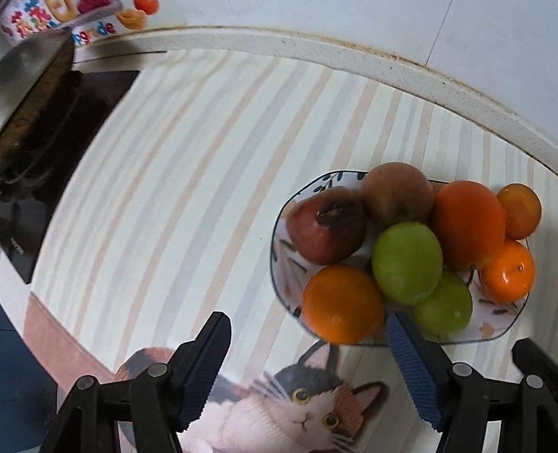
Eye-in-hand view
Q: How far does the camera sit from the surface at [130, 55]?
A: about 408 mm
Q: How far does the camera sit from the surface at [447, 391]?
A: about 58 mm
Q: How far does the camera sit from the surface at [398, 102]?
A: about 300 mm
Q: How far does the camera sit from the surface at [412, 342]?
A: about 83 mm
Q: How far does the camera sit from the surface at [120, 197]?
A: about 299 mm
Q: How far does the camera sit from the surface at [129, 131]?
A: about 332 mm
